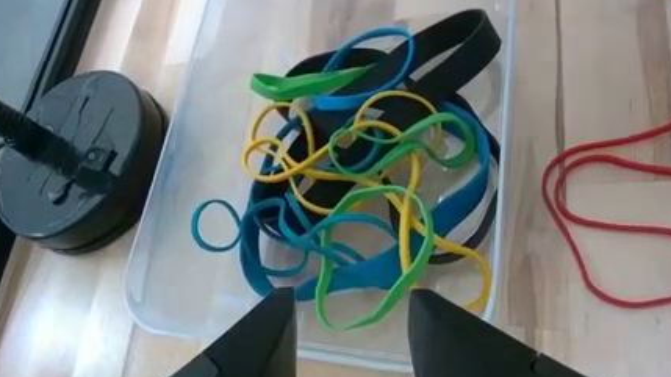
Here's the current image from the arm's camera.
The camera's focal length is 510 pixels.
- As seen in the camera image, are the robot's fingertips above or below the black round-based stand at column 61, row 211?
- Below.
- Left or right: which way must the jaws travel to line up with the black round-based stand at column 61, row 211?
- Left.
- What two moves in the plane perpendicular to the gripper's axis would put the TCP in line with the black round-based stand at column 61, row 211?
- 162 millimeters to the left, 44 millimeters down.
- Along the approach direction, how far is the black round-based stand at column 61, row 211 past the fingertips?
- 196 millimeters.
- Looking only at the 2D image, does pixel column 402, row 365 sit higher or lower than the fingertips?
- Lower.
